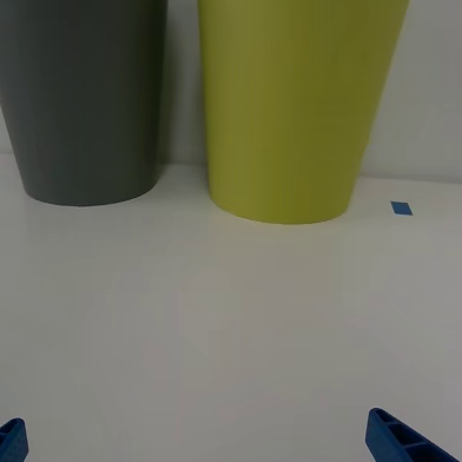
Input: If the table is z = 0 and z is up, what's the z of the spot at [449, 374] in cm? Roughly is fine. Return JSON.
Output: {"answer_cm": 0}
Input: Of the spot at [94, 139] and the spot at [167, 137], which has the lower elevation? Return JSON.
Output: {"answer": "spot at [167, 137]"}
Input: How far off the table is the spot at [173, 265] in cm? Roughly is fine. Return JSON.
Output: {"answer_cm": 0}
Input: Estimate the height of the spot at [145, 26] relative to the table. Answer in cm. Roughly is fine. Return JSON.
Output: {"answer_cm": 17}
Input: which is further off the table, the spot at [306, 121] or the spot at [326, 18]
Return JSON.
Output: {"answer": "spot at [326, 18]"}
